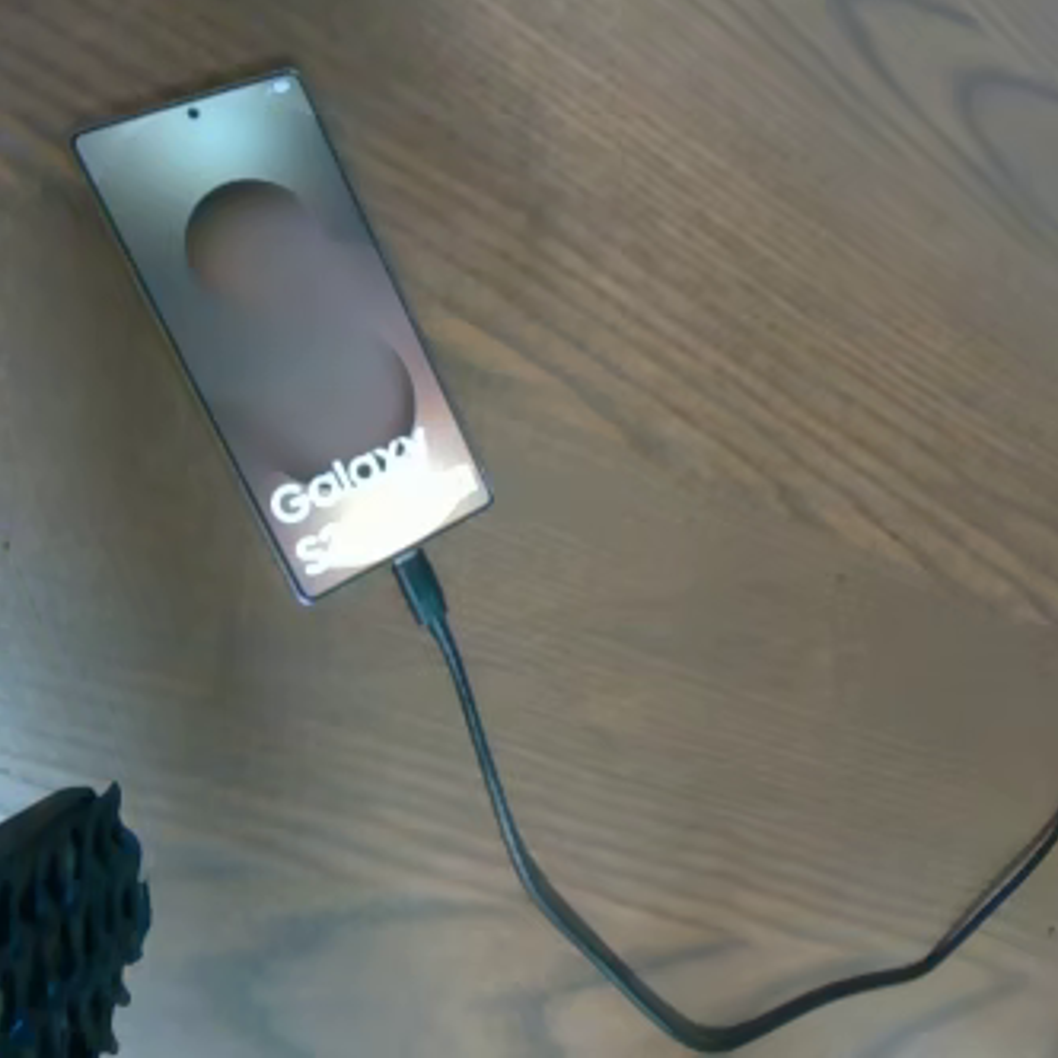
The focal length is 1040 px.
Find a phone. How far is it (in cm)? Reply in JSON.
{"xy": [215, 170], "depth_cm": 33.0}
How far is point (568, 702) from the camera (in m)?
0.401
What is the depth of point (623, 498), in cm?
41.7
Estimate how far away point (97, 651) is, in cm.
31.5
